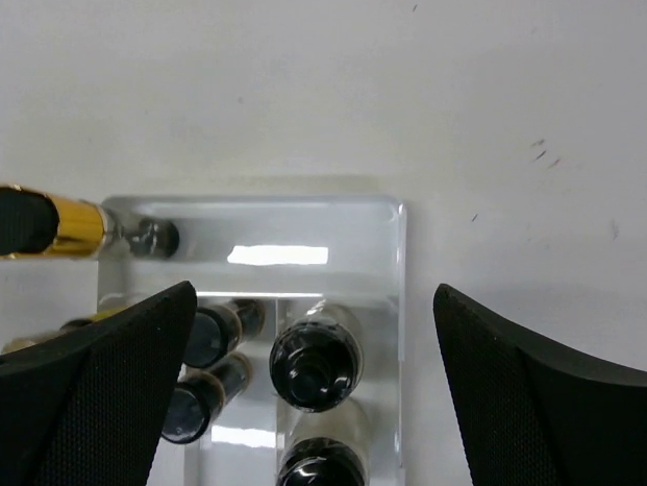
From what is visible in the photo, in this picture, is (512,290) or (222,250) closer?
(512,290)

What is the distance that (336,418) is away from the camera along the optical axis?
0.311 m

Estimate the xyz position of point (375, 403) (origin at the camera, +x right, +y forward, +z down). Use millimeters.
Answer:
(46, 362, 142)

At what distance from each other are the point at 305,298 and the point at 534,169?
0.774 ft

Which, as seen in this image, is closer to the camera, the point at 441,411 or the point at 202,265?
the point at 441,411

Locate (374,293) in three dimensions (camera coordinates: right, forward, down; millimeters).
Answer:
(46, 368, 45)

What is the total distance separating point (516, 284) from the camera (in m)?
0.356

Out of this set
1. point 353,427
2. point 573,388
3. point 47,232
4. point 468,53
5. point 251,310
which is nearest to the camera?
point 573,388

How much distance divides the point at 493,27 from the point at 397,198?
0.596 ft

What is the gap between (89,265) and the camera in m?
0.403

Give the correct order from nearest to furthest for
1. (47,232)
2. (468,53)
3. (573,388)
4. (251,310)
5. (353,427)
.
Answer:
(573,388) → (47,232) → (353,427) → (251,310) → (468,53)

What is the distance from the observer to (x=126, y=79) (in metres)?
0.408

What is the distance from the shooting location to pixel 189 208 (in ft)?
1.288

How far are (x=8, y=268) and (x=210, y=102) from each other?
0.264 metres

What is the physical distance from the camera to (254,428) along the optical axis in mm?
372

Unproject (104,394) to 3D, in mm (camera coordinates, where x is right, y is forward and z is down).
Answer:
(-49, 92, 34)

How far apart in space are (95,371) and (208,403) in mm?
209

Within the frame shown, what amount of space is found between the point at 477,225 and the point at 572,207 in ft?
0.275

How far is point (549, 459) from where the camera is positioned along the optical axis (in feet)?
0.232

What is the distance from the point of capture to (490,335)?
96 millimetres

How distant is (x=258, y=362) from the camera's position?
1.233ft

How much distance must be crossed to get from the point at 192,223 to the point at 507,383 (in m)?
0.350

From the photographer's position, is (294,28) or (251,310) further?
(294,28)
